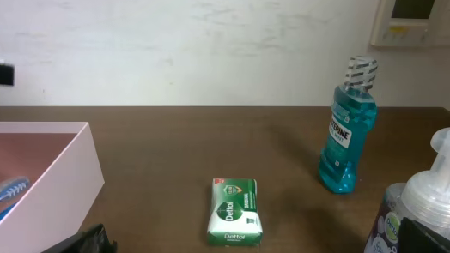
### Sorting items by how far they are from the camera, farthest first, does the green soap packet at (x=234, y=223) come after the pump bottle at (x=432, y=199)?
a. no
b. yes
a

### If the image centre were the origin and the x-axis pointed left, would the teal mouthwash bottle at (x=354, y=106)'s x value be positive or negative?
a. positive
b. negative
b

### If the lens is focused on the pump bottle at (x=432, y=199), should I tell the photographer to turn the focus farther or nearer to sharpen the green soap packet at (x=234, y=223)?
a. nearer
b. farther
b

### Does nudging the teal mouthwash bottle at (x=354, y=106) on its left side, as the camera sees it, move it closer or farther, relative to the green soap packet at (x=234, y=223)?
a. closer
b. farther
b

### Consider two statements: the green soap packet at (x=234, y=223) is to the right of the pump bottle at (x=432, y=199), and the green soap packet at (x=234, y=223) is to the left of the pump bottle at (x=432, y=199). Which statement holds, the second claim or the first claim?
a. the first claim
b. the second claim
b

### After applying np.flipud to the image, which would appear higher, the green soap packet at (x=234, y=223) or the teal mouthwash bottle at (x=354, y=106)?
a. the teal mouthwash bottle
b. the green soap packet
b

